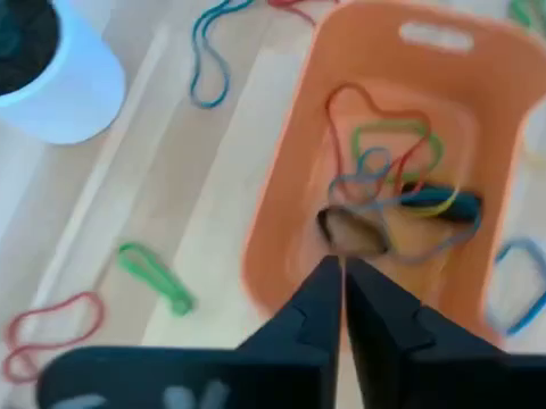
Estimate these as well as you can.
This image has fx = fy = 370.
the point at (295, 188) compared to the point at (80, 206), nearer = the point at (295, 188)
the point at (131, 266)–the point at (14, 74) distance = 15.4 cm
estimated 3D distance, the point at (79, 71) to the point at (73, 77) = 0.6 cm
